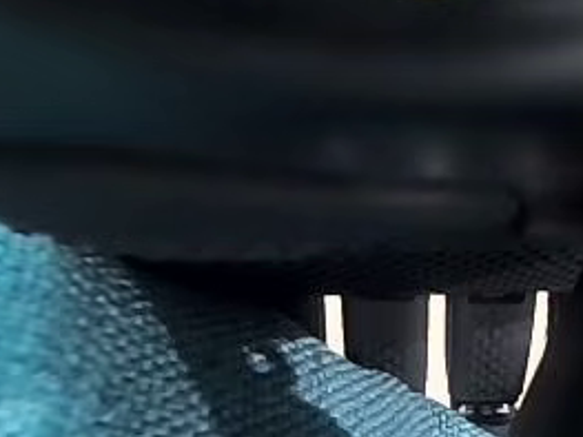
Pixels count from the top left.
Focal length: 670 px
farther item, the surface at (493, 32) vs the surface at (482, 378): the surface at (482, 378)
the surface at (154, 316) camera depth: 0.087 m
the surface at (78, 151) distance from lens: 0.070 m
the surface at (282, 347) range from camera: 0.087 m
